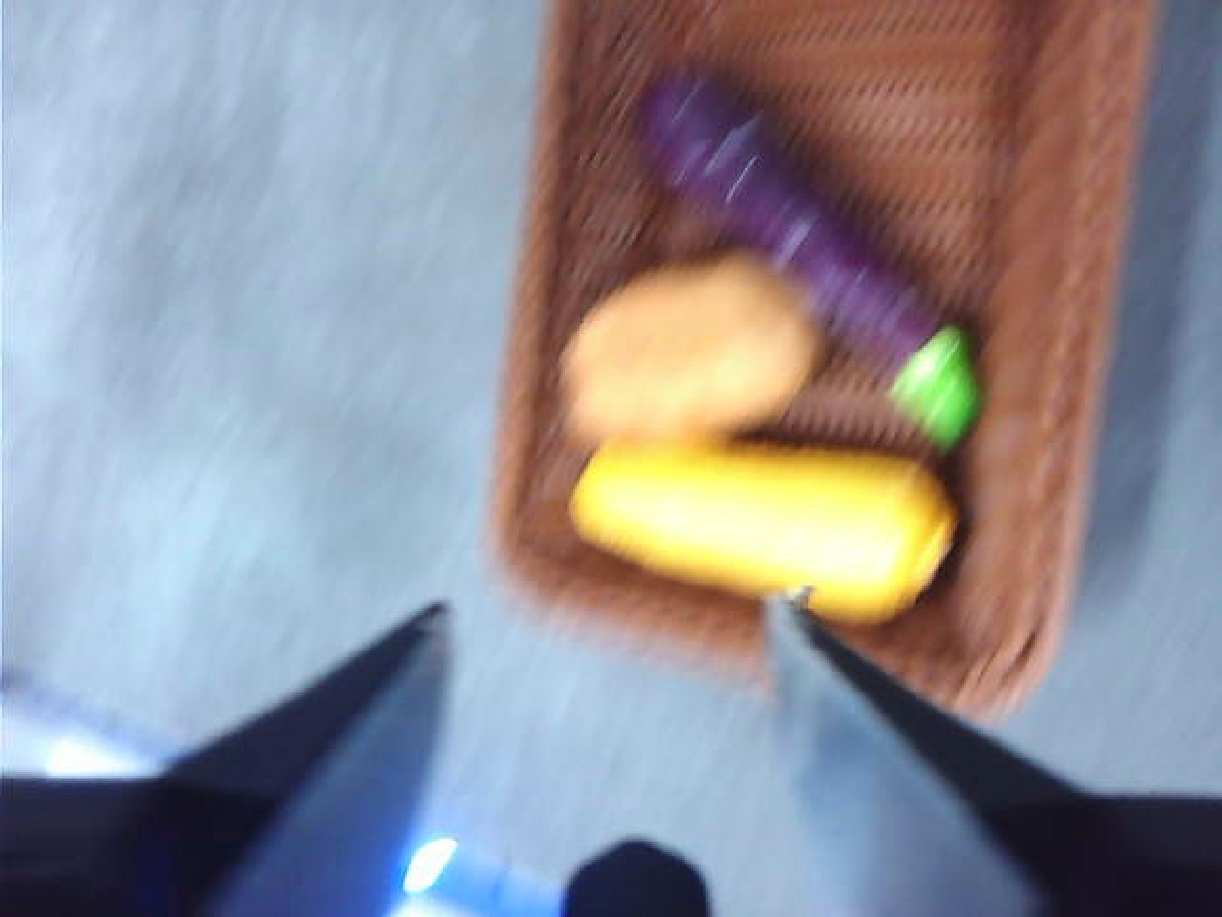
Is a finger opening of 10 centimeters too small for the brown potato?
nope
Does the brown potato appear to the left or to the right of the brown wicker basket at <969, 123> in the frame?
left
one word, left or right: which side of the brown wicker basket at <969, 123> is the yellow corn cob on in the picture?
left
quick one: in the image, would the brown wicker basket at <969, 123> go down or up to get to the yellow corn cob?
down
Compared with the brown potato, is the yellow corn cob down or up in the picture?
down
